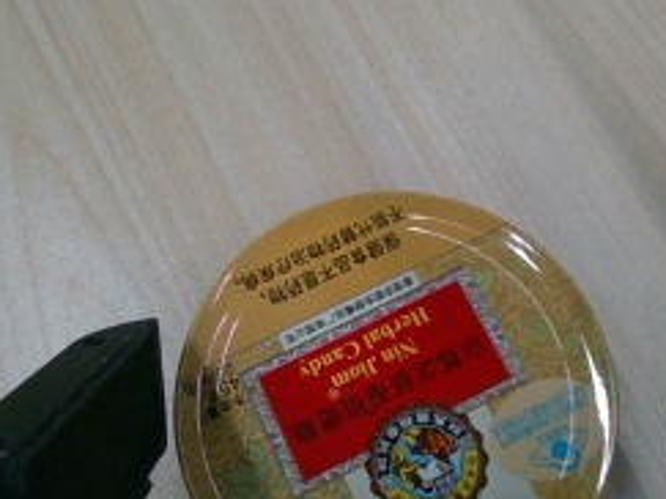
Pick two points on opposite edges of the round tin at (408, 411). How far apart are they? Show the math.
Real size: about 6.9 cm
Endpoints: (176, 411), (615, 411)
Size in the image = 615 - 176 = 439 px
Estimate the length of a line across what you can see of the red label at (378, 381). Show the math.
Real size: about 3.6 cm
Endpoints: (281, 430), (482, 329)
Size in the image = sqrt((482 - 281)^2 + (430 - 329)^2) = 225 px
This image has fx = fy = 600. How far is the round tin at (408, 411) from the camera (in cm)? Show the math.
Distance from the camera = focal length * real size / size in the image = 600 * 6.9 / 439 = 9.4 cm
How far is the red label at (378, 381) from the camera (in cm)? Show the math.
Distance from the camera = focal length * real size / size in the image = 600 * 3.6 / 225 = 9.6 cm
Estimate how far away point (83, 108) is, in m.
0.137
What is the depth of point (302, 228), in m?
0.102
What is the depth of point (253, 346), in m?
0.097
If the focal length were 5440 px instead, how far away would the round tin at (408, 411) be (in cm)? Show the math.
Distance from the camera = focal length * real size / size in the image = 5440 * 6.9 / 439 = 85.5 cm
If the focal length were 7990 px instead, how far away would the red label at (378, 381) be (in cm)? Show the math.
Distance from the camera = focal length * real size / size in the image = 7990 * 3.6 / 225 = 127.8 cm
